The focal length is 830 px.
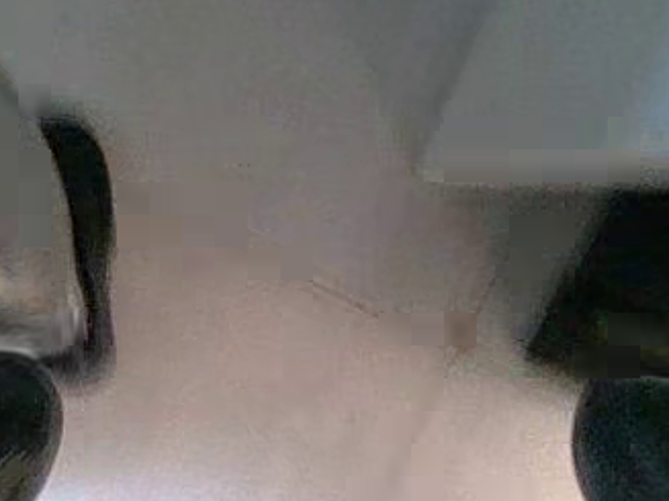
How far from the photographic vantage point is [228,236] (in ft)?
1.932

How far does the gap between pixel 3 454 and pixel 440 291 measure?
550 millimetres

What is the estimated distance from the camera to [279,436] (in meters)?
0.605

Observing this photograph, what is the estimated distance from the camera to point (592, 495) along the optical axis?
10.2cm

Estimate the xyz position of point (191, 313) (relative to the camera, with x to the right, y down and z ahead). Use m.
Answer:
(-0.103, 0.045, 0.585)

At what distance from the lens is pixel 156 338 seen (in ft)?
1.917

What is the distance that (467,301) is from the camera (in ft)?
2.048

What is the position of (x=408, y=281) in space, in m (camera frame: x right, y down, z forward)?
(0.053, 0.023, 0.615)

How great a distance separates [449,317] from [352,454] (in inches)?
4.89

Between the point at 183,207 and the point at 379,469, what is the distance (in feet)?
0.800

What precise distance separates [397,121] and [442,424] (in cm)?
22.6

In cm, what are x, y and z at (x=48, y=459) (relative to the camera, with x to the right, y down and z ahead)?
(-3.5, 2.6, 9.7)

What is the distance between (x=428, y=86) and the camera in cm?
59.4

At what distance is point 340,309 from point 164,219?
142 mm

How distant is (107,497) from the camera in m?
0.583

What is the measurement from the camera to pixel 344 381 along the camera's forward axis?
0.611 meters

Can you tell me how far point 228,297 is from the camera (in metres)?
0.591
